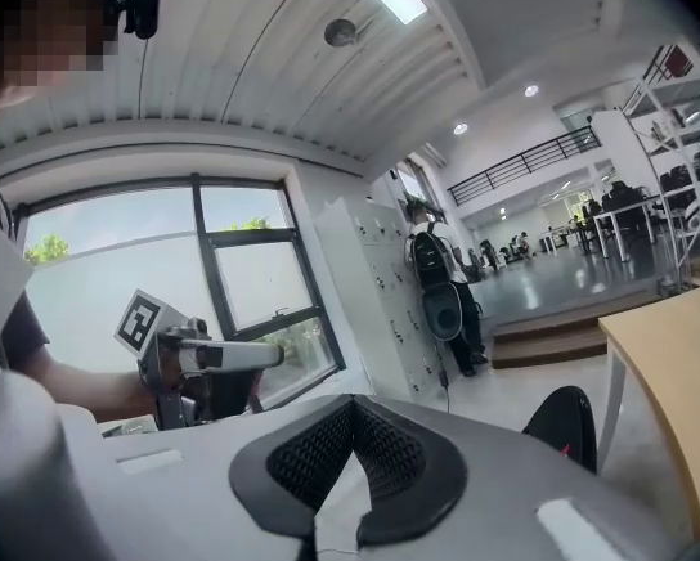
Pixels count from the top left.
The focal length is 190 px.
Question: Give me the range from the camera to the spot at x=230, y=301.
Answer: Relative to the camera, the spot at x=230, y=301 sits at a depth of 4.7 ft.

Question: What's farther from the viewpoint: the spot at x=326, y=242 or the spot at x=340, y=134?
Answer: Between the spot at x=326, y=242 and the spot at x=340, y=134, the one lying at greater depth is the spot at x=340, y=134.

Question: What's the depth to the spot at x=270, y=194?
Answer: The camera is separated from the spot at x=270, y=194 by 6.6 ft.

Question: Range to the spot at x=306, y=286?
Answer: The camera's distance to the spot at x=306, y=286 comes out to 6.3 ft.

Question: Which is nearer to the camera, would you say: the spot at x=420, y=259 or the spot at x=391, y=120?
Answer: From the camera's viewpoint, the closer of the spot at x=420, y=259 and the spot at x=391, y=120 is the spot at x=420, y=259.

Question: dist the spot at x=306, y=286 to the spot at x=420, y=259?
Answer: The direct distance between the spot at x=306, y=286 and the spot at x=420, y=259 works out to 3.6 ft.

